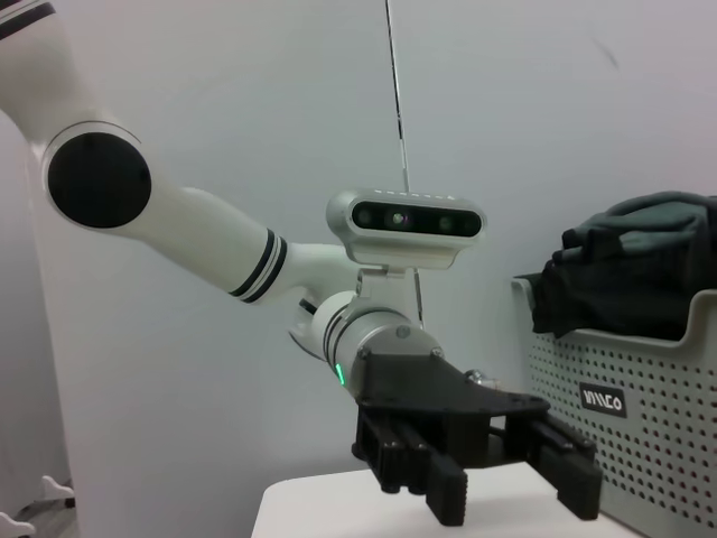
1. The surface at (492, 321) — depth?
approx. 74.5 centimeters
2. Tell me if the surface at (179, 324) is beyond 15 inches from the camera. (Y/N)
Y
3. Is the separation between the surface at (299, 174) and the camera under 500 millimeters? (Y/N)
N
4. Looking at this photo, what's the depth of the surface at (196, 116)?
approx. 72.3 centimeters
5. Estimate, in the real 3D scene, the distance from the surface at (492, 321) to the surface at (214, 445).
approx. 33.2 centimeters
